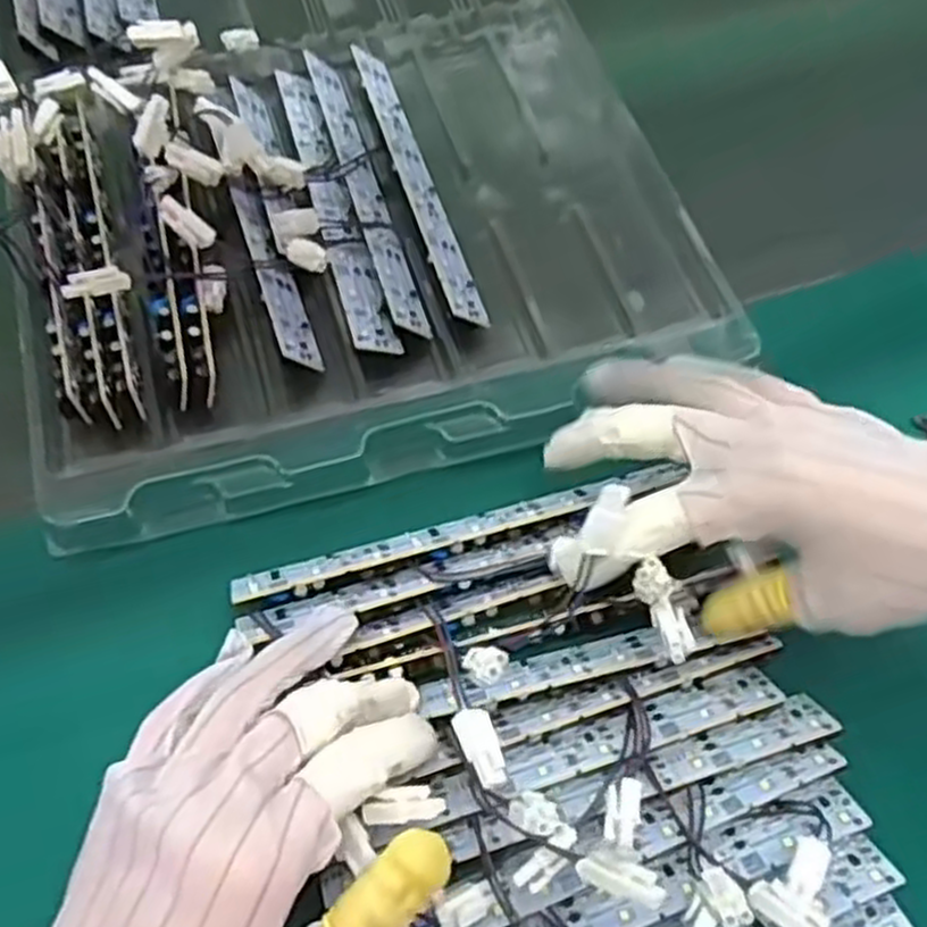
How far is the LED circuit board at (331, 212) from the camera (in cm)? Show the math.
Edges: (283, 71), (380, 352)
True size ≈ 14.6 cm
Apparent size = sqrt((380 - 283)^2 + (352 - 71)^2) = 297 px
Focal length ≈ 890 px
Distance from the camera = focal length * true size / apparent size = 890 * 14.6 / 297 = 43.8 cm
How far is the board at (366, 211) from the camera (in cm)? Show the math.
Edges: (316, 56), (416, 333)
True size ≈ 14.7 cm
Apparent size = sqrt((416 - 316)^2 + (333 - 56)^2) = 294 px
Distance from the camera = focal length * true size / apparent size = 890 * 14.7 / 294 = 44.5 cm
